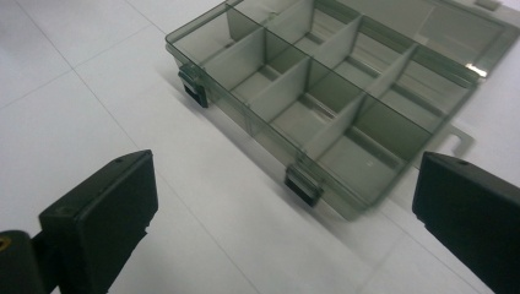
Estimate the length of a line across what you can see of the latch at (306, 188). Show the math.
True size ≈ 2.6 cm
Edge pixels: (286, 170), (318, 198)
Size in pixels = √((318 − 286)² + (198 − 170)²) = 43 px
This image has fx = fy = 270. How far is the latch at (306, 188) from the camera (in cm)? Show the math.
Distance = focal length × true size / size in pixels = 270 × 2.6 / 43 = 16.3 cm
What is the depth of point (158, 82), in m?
0.24
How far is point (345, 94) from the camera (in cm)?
19.3
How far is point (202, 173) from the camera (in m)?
0.20
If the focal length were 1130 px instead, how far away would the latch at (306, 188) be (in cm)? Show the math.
Distance = focal length × true size / size in pixels = 1130 × 2.6 / 43 = 68.3 cm
